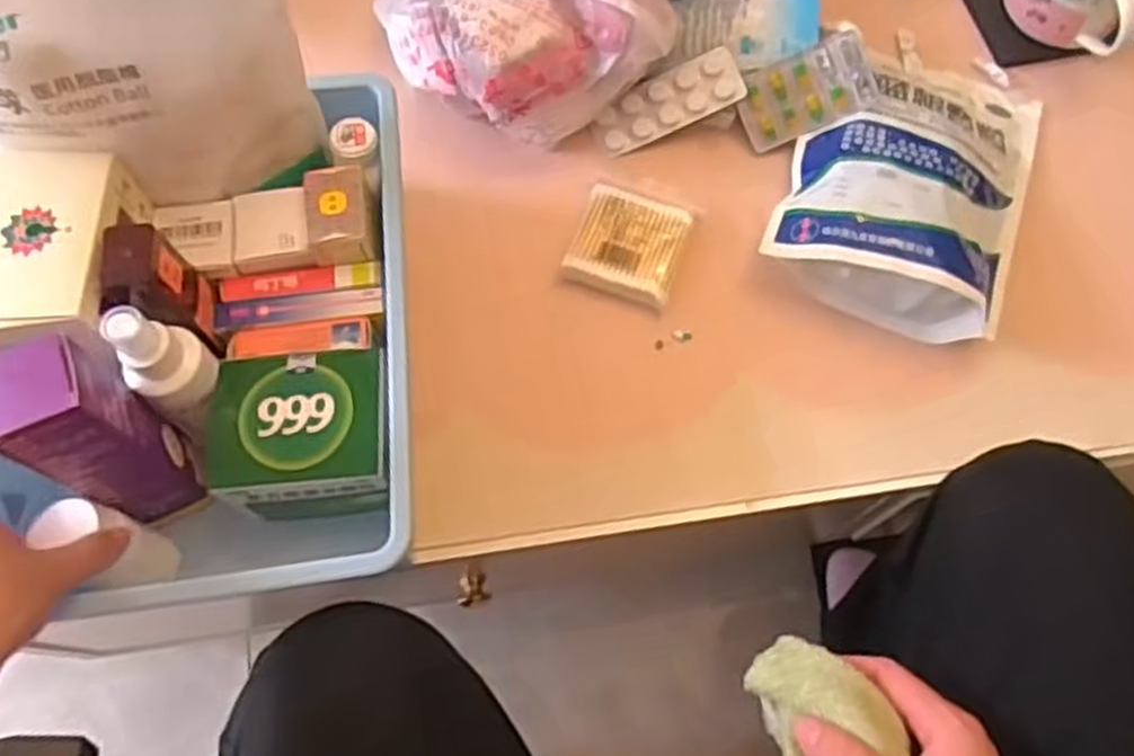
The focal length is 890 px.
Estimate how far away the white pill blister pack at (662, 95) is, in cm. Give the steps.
Endpoints: (595, 136), (740, 70)
Physical size: about 12.1 cm
Apparent size = sqrt((740 - 595)^2 + (136 - 70)^2) = 159 px
Depth = focal length * physical size / apparent size = 890 * 12.1 / 159 = 67.7 cm
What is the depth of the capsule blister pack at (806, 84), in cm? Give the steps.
Endpoints: (739, 120), (866, 58)
Physical size: about 10.6 cm
Apparent size = sqrt((866 - 739)^2 + (120 - 58)^2) = 141 px
Depth = focal length * physical size / apparent size = 890 * 10.6 / 141 = 66.9 cm
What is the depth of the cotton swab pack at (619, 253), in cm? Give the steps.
Endpoints: (577, 227), (680, 262)
Physical size: about 7.8 cm
Apparent size = sqrt((680 - 577)^2 + (262 - 227)^2) = 109 px
Depth = focal length * physical size / apparent size = 890 * 7.8 / 109 = 63.7 cm
